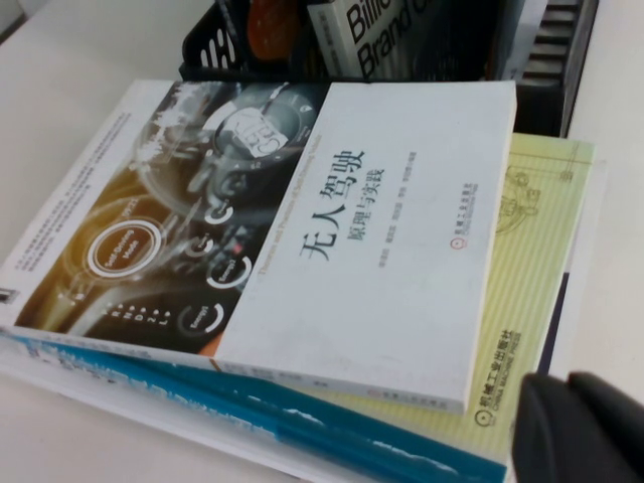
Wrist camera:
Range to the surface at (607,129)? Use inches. I'd estimate 16.5in.
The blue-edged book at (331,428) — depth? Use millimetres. The blue-edged book at (331,428) sits about 244mm away.
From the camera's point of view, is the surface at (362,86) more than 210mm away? yes
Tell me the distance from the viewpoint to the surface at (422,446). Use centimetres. I'd say 23.0cm.
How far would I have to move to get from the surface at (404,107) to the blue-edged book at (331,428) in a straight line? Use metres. Best guess: 0.178m.
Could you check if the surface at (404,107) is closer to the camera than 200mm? no
